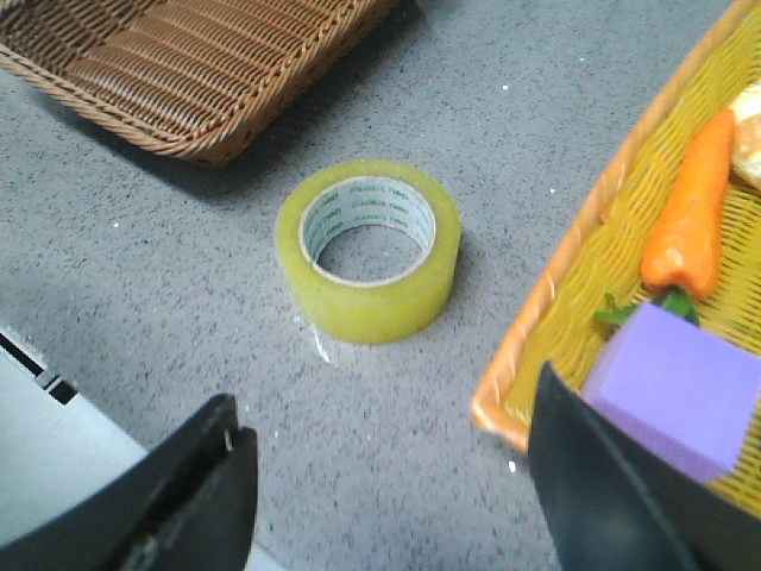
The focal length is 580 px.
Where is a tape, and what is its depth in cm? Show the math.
Pixel: (350, 195)
Edge pixels: (368, 161), (368, 343)
Size in pixels = 343 − 161 = 182 px
True size ≈ 11.6 cm
Depth = focal length × true size ÷ size in pixels = 580 × 11.6 ÷ 182 = 37.0 cm
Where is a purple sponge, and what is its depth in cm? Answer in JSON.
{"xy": [678, 387], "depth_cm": 26.3}
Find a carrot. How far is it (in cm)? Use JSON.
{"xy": [683, 249], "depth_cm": 33.2}
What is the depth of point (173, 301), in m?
0.381
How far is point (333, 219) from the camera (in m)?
0.389
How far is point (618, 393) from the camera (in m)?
0.261
